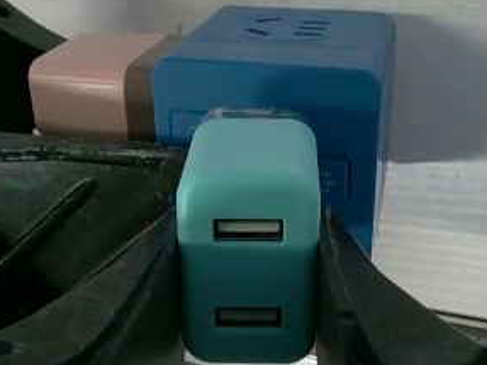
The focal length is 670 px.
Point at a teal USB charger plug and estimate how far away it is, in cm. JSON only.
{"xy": [250, 180], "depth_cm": 11.9}
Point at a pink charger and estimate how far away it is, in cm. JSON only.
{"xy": [90, 90], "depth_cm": 19.0}
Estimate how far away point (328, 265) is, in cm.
11.0
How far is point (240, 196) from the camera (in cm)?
11.8
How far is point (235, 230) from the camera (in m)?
0.12
